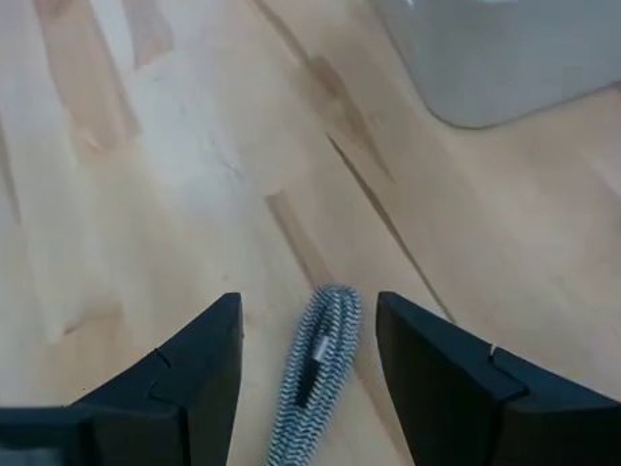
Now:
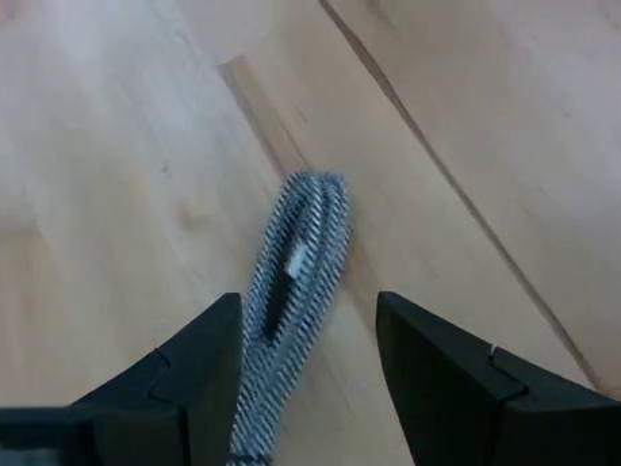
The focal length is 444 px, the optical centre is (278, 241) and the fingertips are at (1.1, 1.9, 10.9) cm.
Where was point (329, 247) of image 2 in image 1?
[345, 341]
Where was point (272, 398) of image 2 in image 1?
[303, 453]
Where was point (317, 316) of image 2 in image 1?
[336, 391]
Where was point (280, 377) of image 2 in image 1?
[308, 435]
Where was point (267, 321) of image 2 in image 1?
[299, 394]
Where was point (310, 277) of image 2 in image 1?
[331, 361]
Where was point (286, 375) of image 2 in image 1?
[313, 433]
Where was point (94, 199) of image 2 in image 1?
[167, 295]
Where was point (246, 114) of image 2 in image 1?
[286, 237]
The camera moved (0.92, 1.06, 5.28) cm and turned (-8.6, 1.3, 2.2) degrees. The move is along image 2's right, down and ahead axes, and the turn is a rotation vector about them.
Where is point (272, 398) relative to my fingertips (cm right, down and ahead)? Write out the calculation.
In image 1: (303, 453)
Lens distortion: small
With the camera's turn undone = (303, 453) rotated by (8.6, -1.3, -2.2) degrees = (298, 375)
Parallax in x = 298 − 272 = 26 px
Pixels from centre = 298 − 278 = 20 px
Depth = (focal length × move right − pixels from centre × move ahead) / parallax = (444 × 0.92 − 20 × 5.28) / 26 = (408.48 − 105.6) / 26 = 302.88 / 26 = 11.6 cm
Right of the camera = (x − centre x) × depth / focal length = (272 − 278) × 11.6 / 444 = -0.2 cm
Down from the camera = (y − centre y) × depth / focal length = (398 − 241) × 11.6 / 444 = 4.1 cm
Offset = (right, down, depth) − fingertips = (-0.2, 4.1, 11.6) − (1.1, 1.9, 10.9) = (-1.3, 2.2, 0.7) cm
Between the fingers? no
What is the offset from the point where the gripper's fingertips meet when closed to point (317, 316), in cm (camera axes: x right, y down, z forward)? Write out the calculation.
In image 1: (336, 391)
Lens distortion: small
With the camera's turn undone = (336, 391) rotated by (8.6, -1.3, -2.2) degrees = (328, 318)
Parallax in x = 328 − 317 = 11 px
Pixels from centre = 328 − 278 = 50 px
Depth = (focal length × move right − pixels from centre × move ahead) / parallax = (444 × 0.92 − 50 × 5.28) / 11 = (408.48 − 264) / 11 = 144.48 / 11 = 13.1 cm
Right of the camera = (x − centre x) × depth / focal length = (317 − 278) × 13.1 / 444 = 1.2 cm
Down from the camera = (y − centre y) × depth / focal length = (316 − 241) × 13.1 / 444 = 2.2 cm
Offset = (right, down, depth) − fingertips = (1.2, 2.2, 13.1) − (1.1, 1.9, 10.9) = (0.1, 0.3, 2.2) cm
Between the fingers? no
